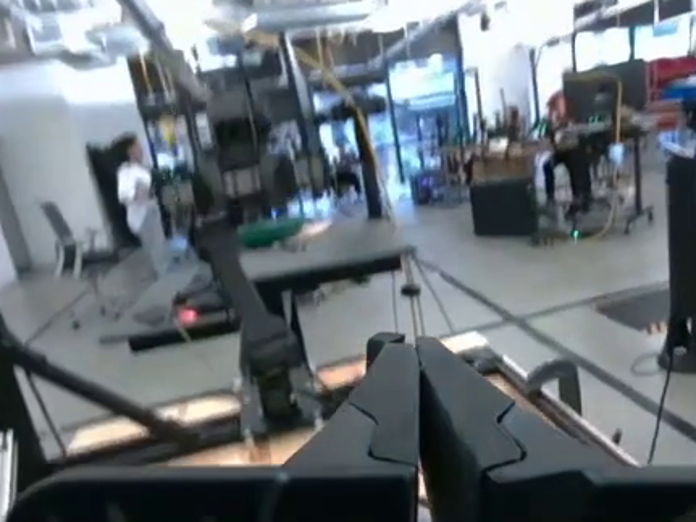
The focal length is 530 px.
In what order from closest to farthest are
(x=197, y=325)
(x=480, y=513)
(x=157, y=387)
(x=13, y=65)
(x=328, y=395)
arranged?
1. (x=480, y=513)
2. (x=328, y=395)
3. (x=197, y=325)
4. (x=157, y=387)
5. (x=13, y=65)

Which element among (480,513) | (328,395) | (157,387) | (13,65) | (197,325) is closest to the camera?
(480,513)

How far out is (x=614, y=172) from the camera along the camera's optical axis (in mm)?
4795

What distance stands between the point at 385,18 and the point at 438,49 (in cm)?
62.4

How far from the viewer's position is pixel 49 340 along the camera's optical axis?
4.602m

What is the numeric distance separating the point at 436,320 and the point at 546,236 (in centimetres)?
188.7

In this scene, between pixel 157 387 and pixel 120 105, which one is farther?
pixel 120 105

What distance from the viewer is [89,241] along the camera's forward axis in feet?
16.713

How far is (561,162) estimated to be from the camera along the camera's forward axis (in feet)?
15.971

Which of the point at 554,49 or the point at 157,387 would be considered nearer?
the point at 157,387

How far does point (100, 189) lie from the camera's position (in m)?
5.040

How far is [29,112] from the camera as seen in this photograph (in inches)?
192.88

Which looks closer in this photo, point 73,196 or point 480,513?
point 480,513

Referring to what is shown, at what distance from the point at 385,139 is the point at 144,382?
3.486m

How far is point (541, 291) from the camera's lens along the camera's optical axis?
356.7 cm

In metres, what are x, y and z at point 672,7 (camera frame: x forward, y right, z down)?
(4.707, 3.015, -2.354)

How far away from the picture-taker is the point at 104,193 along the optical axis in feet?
16.549

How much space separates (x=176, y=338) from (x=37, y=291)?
181.55 inches

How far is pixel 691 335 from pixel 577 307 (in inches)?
37.15

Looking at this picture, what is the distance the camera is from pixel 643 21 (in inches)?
188.83

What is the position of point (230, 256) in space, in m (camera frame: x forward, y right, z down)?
(0.905, -0.200, -0.008)

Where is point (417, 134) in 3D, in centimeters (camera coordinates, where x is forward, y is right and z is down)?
(557.1, 74.5, -134.1)

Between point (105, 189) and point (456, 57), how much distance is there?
12.186ft
